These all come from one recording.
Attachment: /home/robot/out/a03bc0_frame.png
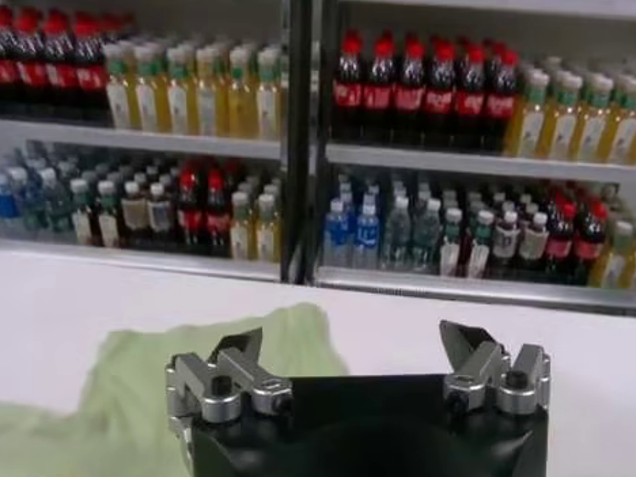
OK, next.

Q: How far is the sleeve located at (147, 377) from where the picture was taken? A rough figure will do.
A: About 31 cm.
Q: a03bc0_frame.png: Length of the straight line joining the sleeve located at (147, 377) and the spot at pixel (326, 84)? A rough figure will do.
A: About 86 cm.
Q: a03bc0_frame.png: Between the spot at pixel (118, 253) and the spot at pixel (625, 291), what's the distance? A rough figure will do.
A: About 133 cm.
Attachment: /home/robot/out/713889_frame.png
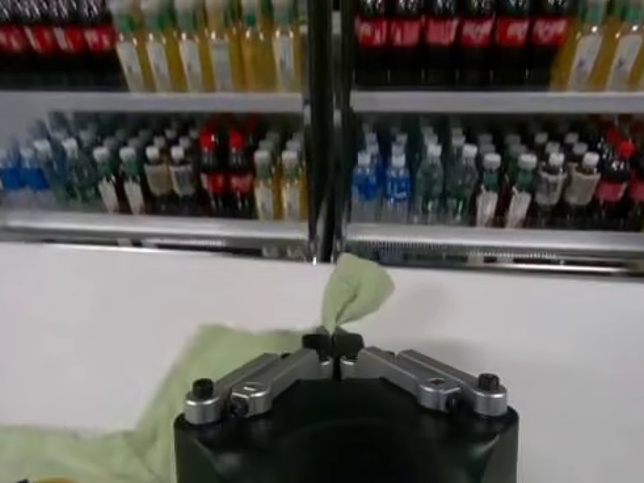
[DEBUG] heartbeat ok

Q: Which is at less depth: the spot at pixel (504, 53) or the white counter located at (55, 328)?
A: The white counter located at (55, 328).
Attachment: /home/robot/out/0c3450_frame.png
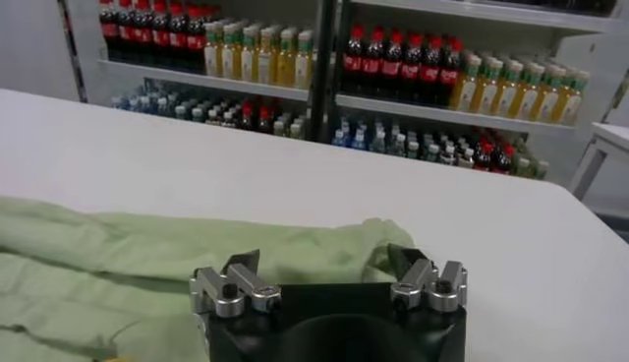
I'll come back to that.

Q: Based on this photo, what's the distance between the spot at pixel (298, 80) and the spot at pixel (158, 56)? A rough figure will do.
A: About 59 cm.
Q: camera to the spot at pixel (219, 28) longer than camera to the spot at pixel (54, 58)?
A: Nope.
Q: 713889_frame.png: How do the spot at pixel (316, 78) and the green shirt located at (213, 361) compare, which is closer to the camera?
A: The green shirt located at (213, 361).
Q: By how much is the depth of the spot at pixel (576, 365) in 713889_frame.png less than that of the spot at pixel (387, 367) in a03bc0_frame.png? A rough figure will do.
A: 7 cm.
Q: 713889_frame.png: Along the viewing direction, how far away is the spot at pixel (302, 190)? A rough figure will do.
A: About 111 cm.
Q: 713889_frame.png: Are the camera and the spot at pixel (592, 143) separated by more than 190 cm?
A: Nope.
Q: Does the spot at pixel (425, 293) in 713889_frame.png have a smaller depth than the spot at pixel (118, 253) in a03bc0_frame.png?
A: Yep.
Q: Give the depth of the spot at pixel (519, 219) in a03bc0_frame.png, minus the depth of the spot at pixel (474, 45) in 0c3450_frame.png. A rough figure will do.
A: -28 cm.
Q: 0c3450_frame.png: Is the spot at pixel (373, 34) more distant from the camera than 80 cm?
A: Yep.
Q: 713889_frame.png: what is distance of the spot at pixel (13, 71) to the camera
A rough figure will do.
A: About 104 cm.
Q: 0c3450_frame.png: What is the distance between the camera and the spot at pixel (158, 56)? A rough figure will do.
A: About 130 cm.
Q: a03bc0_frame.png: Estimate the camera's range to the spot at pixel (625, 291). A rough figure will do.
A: About 110 cm.
